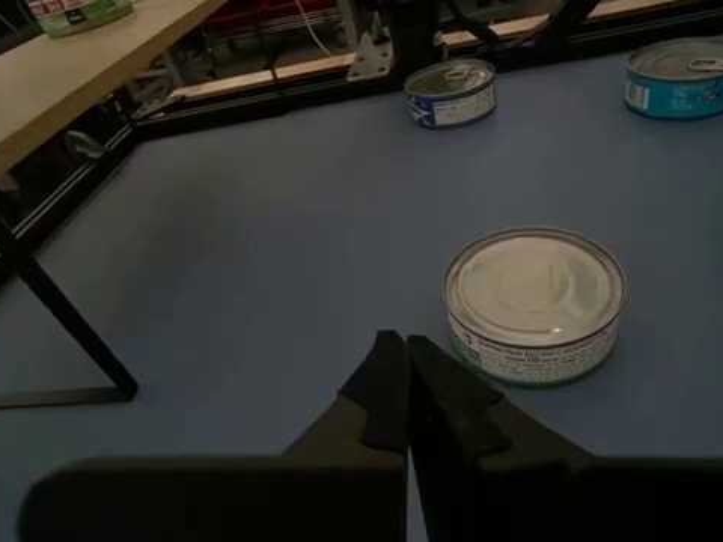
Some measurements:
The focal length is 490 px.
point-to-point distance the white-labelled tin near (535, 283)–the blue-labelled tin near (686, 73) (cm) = 26
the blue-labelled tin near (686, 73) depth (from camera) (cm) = 37
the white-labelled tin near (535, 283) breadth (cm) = 8
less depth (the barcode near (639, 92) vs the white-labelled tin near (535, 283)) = white-labelled tin
